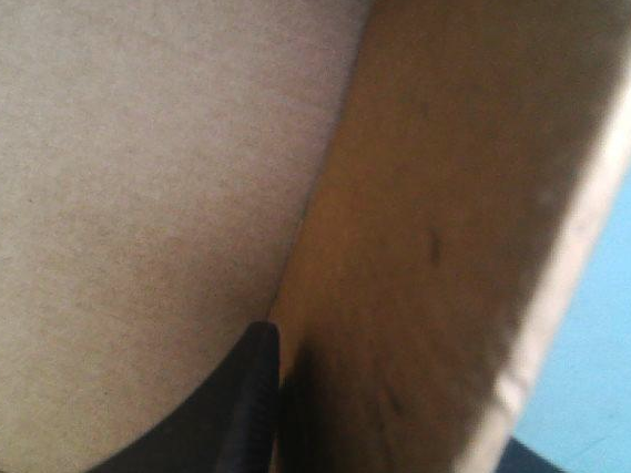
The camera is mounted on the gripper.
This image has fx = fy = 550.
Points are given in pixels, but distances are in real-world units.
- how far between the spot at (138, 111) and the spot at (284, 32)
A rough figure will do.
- Best guess: 5 centimetres.
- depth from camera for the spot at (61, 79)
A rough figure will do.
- Looks like 16 centimetres.
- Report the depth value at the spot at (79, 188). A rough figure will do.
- I'd say 17 centimetres.
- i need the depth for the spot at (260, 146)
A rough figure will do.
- Depth: 17 centimetres.
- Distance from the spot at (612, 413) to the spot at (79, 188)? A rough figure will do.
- Around 19 centimetres, point to point.
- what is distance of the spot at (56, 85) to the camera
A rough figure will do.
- About 16 centimetres from the camera.
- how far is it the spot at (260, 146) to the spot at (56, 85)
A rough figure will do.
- About 6 centimetres.
